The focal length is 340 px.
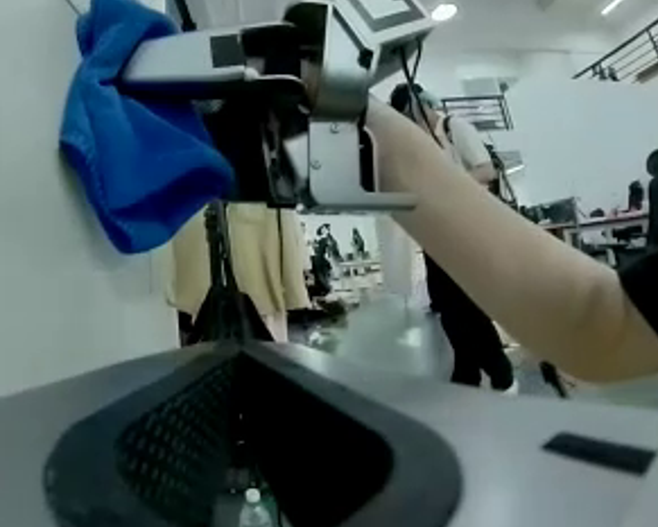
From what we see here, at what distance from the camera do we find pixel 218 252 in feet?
3.301

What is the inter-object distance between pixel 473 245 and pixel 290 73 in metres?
0.166

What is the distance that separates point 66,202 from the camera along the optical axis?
125mm

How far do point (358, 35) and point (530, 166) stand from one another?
7.319m

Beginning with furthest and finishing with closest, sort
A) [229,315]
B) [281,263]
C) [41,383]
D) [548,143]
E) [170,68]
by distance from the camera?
[548,143]
[281,263]
[229,315]
[170,68]
[41,383]

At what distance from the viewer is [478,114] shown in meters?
6.245

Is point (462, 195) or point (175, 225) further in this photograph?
point (462, 195)

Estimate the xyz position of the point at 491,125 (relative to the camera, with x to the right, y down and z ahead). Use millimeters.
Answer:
(3260, -2479, 6256)

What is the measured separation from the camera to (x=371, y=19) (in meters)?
0.159

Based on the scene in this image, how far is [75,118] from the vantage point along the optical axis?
119mm

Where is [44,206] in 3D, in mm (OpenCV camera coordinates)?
(-116, -18, 109)

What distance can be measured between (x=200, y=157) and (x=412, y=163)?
132 mm

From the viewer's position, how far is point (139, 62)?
0.134 meters

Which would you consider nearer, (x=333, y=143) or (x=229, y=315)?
(x=333, y=143)

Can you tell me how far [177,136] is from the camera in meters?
0.154

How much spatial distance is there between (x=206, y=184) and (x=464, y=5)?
653.4 cm

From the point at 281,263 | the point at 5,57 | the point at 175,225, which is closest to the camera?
the point at 5,57

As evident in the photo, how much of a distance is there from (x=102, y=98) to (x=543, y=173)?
24.440 ft

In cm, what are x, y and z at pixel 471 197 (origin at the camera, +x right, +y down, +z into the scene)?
(9.8, -4.1, 23.2)

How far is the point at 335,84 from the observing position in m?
0.153

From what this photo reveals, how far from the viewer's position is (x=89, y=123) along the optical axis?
0.124 metres

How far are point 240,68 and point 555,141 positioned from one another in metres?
7.561

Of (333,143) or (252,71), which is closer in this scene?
(252,71)
